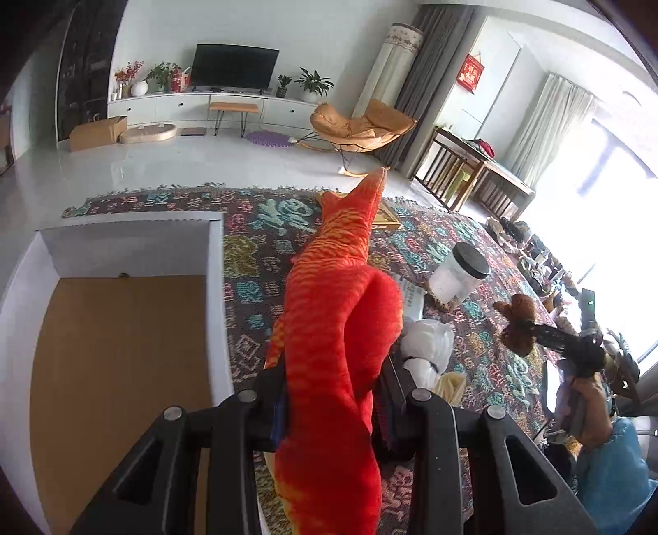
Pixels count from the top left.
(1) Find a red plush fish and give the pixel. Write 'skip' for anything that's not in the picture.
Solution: column 333, row 329
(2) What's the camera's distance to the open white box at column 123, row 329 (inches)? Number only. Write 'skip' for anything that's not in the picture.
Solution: 9.4
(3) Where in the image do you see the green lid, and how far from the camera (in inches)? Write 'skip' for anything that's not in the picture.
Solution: skip
